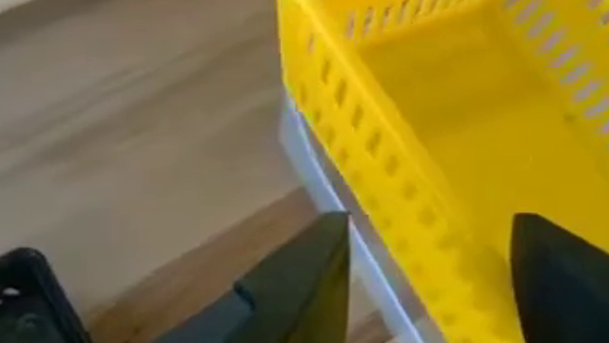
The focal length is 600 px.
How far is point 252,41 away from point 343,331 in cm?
22.5

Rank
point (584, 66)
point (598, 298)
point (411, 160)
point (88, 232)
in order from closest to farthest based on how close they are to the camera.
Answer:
point (598, 298), point (411, 160), point (584, 66), point (88, 232)

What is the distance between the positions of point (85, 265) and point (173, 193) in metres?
0.048

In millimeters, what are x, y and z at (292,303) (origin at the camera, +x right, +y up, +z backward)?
(-1, -15, -71)

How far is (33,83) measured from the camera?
282 millimetres

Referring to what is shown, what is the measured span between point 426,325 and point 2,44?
0.784ft

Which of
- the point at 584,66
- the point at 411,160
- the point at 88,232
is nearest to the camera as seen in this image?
the point at 411,160

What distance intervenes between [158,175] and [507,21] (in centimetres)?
17.3

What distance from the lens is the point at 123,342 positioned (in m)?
0.278

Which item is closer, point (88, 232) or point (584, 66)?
point (584, 66)

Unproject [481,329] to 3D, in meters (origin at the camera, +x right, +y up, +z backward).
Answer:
(0.047, -0.042, -0.154)

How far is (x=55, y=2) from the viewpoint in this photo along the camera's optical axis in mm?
286

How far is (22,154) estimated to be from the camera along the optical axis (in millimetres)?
279

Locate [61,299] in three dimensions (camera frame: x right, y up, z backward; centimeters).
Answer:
(-8.2, -4.4, -21.9)

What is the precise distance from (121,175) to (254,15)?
0.328ft

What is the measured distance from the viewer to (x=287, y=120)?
300mm

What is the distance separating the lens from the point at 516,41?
0.799ft

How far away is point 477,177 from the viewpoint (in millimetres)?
221

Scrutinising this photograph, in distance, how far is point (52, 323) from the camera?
267 mm

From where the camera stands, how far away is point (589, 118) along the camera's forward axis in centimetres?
23.0

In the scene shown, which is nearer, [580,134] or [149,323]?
[580,134]

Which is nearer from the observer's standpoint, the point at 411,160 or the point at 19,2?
the point at 411,160

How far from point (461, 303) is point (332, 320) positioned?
0.268 ft
